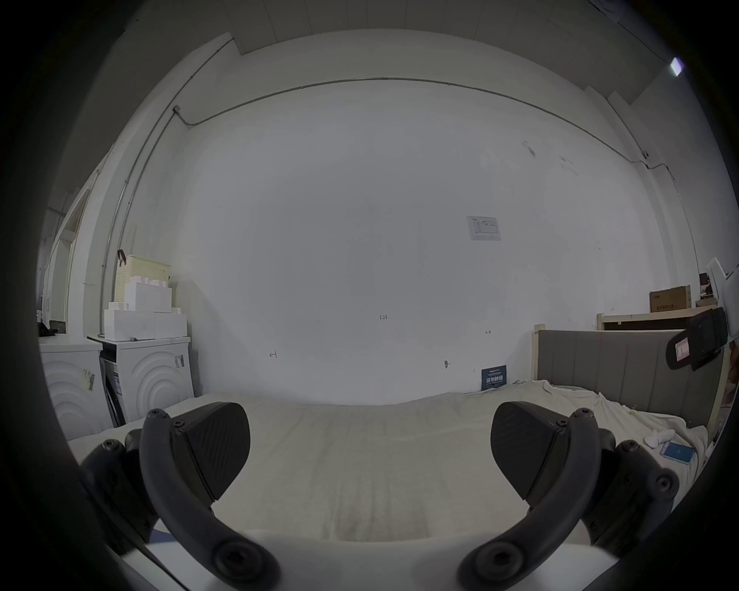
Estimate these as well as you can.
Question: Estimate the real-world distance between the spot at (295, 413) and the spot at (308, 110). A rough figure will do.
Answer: About 2.2 m.

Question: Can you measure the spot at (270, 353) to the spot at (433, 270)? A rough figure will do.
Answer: About 1.1 m.

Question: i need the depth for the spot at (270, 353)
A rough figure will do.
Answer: About 1.2 m.

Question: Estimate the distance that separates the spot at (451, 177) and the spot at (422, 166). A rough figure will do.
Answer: About 0.2 m.

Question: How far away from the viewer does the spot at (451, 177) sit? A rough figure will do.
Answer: About 1.3 m.

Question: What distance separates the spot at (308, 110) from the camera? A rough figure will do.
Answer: About 1.3 m.

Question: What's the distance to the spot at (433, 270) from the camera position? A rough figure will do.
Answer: About 1.2 m.

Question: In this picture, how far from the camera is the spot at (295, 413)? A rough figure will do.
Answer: About 0.9 m.

